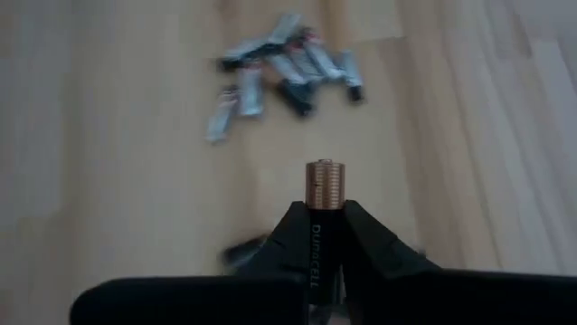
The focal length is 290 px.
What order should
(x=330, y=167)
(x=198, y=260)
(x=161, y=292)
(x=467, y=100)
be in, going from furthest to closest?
1. (x=467, y=100)
2. (x=198, y=260)
3. (x=330, y=167)
4. (x=161, y=292)

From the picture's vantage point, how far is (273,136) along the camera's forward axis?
0.724 ft

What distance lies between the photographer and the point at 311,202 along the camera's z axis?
9.8 cm

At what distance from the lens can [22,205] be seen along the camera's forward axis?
21.3 centimetres

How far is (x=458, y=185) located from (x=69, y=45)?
0.32 meters

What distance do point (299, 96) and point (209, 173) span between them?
0.09m

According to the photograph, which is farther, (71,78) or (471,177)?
(71,78)

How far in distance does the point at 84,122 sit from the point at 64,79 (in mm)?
42

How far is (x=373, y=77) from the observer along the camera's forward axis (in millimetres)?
229

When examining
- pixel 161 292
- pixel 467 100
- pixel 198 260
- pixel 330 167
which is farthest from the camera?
pixel 467 100

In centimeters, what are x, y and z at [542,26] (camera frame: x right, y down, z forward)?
(20.5, -11.0, 23.6)

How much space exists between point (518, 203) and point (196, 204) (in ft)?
0.75

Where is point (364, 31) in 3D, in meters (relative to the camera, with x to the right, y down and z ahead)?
(0.061, -0.106, 0.238)

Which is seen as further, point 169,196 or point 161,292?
point 169,196

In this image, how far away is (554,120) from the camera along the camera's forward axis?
22.0 cm

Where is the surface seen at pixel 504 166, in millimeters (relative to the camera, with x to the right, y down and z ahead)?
(158, 3, 213)

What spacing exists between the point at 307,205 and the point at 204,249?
0.429ft

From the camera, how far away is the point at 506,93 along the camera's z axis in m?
0.23

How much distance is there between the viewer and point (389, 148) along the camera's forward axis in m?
0.22

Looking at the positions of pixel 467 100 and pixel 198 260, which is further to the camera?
pixel 467 100

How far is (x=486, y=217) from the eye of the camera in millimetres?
206

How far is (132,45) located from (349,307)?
251 millimetres

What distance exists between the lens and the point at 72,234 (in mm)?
208
